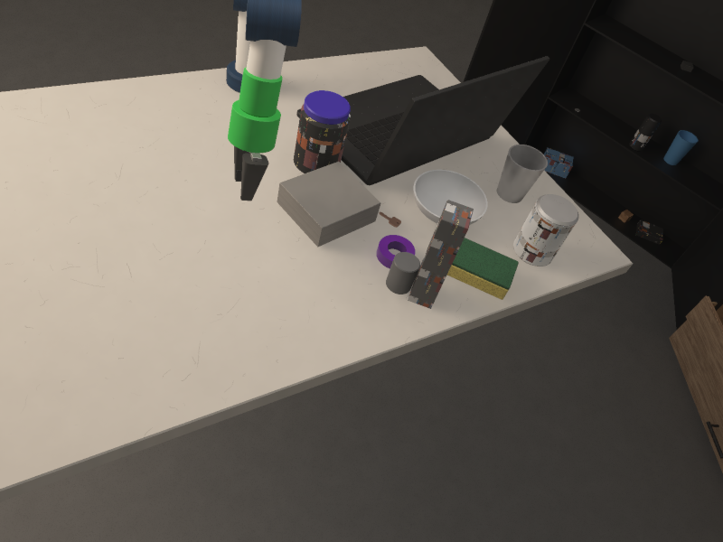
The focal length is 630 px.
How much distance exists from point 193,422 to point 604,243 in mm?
807

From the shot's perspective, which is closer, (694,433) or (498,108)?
(498,108)

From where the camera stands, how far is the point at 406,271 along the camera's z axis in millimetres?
957

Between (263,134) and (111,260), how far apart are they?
0.298 metres

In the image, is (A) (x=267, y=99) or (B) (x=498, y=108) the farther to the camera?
(B) (x=498, y=108)

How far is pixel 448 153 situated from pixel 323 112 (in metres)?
0.319

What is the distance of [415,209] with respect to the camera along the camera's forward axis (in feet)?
3.734

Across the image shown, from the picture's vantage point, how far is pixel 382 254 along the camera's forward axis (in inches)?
40.24

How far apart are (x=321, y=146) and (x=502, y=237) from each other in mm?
360

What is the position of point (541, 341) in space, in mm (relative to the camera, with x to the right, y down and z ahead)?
(582, 229, 2037)

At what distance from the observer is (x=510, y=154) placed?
1.149 metres

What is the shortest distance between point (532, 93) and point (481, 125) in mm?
1308

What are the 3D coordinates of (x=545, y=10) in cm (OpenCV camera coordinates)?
(62.2, -88.1, 213.4)

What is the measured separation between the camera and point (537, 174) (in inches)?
45.05

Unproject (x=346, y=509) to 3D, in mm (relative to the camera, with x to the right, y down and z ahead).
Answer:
(-37, 588, 1558)

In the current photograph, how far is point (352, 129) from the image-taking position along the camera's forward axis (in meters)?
1.233

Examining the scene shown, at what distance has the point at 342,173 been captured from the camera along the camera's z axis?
1.090 meters

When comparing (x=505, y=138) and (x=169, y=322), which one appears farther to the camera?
(x=505, y=138)

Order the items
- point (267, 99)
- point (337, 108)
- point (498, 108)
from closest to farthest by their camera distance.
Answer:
point (267, 99) → point (337, 108) → point (498, 108)

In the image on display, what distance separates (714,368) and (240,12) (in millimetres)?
1669

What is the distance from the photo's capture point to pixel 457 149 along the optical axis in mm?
1271

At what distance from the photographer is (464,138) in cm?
124.1

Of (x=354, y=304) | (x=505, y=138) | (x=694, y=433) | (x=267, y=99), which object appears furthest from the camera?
(x=694, y=433)
